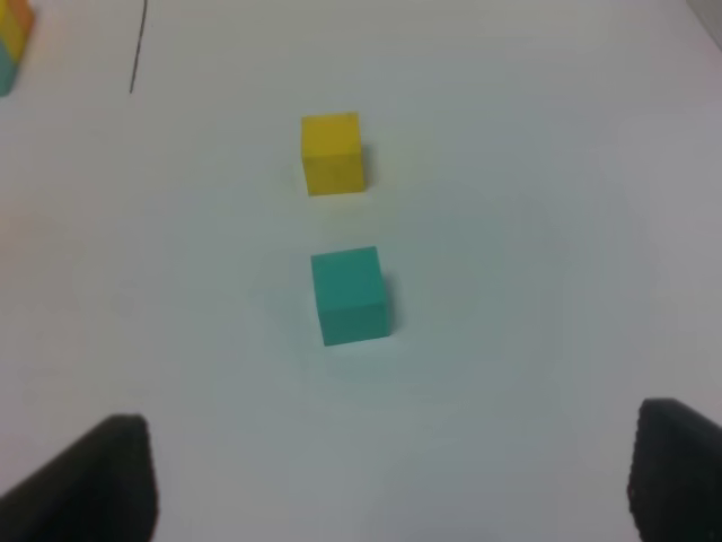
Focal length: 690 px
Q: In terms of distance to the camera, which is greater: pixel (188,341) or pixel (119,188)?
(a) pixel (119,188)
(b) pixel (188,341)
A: a
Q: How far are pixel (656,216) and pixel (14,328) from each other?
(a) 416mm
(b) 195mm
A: a
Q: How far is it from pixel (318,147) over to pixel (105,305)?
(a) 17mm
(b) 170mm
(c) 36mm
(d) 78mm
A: b
